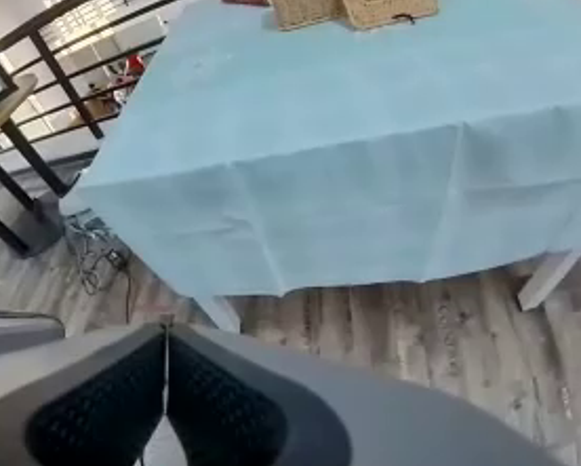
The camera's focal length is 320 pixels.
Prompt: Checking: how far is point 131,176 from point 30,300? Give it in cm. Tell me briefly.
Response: Straight line: 132.4 cm.

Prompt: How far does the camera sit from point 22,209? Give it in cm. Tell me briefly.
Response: That's 160.2 cm.

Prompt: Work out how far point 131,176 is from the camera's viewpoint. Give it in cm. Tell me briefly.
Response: The depth is 41.5 cm.

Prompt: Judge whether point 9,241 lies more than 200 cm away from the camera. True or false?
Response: False.

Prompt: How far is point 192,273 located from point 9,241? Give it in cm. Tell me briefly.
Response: About 141.3 cm.

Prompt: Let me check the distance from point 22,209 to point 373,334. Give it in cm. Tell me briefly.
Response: Approximately 212.3 cm.

